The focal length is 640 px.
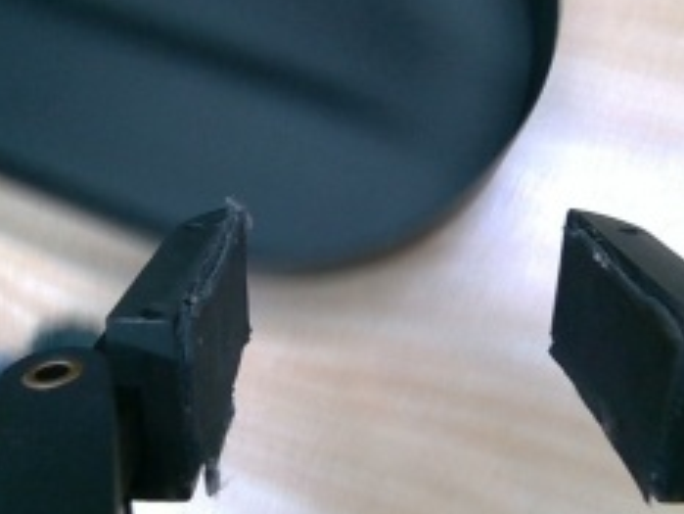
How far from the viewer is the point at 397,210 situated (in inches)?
7.26

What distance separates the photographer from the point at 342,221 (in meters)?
0.185

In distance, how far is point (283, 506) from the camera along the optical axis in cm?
17.2

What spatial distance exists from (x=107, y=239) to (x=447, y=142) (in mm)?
105

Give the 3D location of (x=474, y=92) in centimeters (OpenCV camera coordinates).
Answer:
(4.0, -5.0, 19.0)

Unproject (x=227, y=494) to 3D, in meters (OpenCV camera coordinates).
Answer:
(-0.031, 0.064, 0.174)

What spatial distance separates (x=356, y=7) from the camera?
19.8 cm

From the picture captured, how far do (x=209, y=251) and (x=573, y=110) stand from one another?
14.2 cm

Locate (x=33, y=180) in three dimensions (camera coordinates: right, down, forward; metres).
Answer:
(-0.093, -0.023, 0.194)

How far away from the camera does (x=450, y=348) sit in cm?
17.8

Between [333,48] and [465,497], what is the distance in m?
0.135

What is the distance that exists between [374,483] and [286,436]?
0.027 m

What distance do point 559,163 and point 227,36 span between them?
4.29 inches

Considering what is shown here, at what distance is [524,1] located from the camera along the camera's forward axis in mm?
194

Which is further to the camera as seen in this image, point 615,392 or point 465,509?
point 465,509

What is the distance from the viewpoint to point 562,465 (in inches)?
6.72

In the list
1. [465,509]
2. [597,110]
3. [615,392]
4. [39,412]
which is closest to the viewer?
[39,412]

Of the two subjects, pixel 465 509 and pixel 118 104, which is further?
pixel 118 104

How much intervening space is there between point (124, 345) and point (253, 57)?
14.5 cm

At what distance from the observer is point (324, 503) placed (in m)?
0.172

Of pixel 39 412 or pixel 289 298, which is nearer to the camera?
pixel 39 412

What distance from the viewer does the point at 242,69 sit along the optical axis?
19.6cm

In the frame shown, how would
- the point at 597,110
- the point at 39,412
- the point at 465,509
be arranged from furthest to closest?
the point at 597,110 → the point at 465,509 → the point at 39,412
